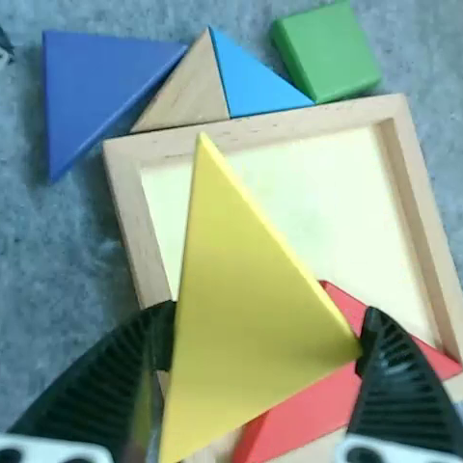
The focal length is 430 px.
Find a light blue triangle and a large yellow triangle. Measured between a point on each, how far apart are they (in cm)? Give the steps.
Light blue triangle: at (245, 81), depth ≈ 15.0 cm
Large yellow triangle: at (240, 309), depth ≈ 10.1 cm
Gap in the image plane ≈ 7.0 cm
Depth gap = 15.0 - 10.1 = 4.9 cm
Total distance = √(gap in the image plane² + depth gap²) = √(7.0² + 4.9²) = 8.5 cm
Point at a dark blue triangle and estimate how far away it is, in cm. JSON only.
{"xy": [96, 72], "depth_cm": 13.3}
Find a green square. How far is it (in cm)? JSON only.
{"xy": [327, 49], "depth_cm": 16.2}
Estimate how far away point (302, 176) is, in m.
0.160
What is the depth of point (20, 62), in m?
0.135
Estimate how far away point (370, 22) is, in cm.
18.2
